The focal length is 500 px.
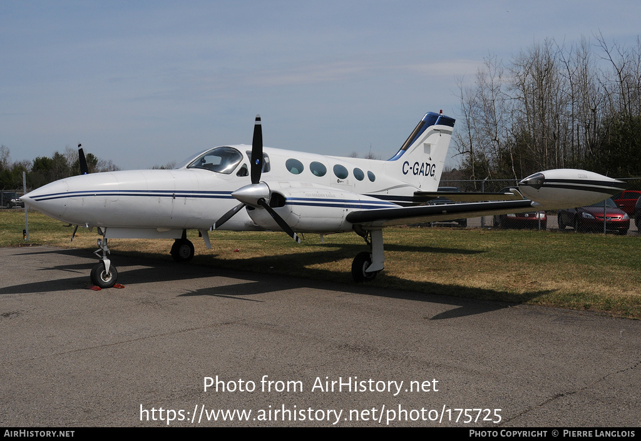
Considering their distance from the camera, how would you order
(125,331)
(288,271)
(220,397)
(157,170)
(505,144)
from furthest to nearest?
(505,144)
(288,271)
(157,170)
(125,331)
(220,397)

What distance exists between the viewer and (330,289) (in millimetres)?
10320

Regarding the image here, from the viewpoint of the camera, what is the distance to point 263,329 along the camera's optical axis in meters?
6.97

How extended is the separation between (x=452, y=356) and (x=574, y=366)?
1.26 meters

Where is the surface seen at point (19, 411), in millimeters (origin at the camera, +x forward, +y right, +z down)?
(4211, -2530, 1606)

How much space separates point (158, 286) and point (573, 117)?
146 ft

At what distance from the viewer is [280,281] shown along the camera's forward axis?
441 inches

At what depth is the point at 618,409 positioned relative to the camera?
4211 mm

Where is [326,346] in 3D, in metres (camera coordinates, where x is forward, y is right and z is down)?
(6.19, 0.07, 1.56)

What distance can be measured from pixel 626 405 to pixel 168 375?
4.27 metres

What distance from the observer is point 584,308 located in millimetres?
8219

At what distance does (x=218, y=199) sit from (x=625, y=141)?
33.5 m

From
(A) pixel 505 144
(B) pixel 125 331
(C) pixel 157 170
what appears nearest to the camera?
(B) pixel 125 331

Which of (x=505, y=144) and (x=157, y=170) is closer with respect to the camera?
(x=157, y=170)

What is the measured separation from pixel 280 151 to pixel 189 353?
22.3 ft

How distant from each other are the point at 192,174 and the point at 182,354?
18.5 ft

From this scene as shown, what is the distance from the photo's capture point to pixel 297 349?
6023 millimetres

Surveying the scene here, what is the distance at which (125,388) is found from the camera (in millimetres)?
4770

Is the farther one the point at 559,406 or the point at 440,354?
the point at 440,354

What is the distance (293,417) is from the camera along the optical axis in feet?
13.6

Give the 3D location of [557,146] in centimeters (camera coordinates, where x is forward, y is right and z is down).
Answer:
(4431, 2097, -659)

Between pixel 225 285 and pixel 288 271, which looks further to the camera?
pixel 288 271

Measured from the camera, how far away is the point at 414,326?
715cm
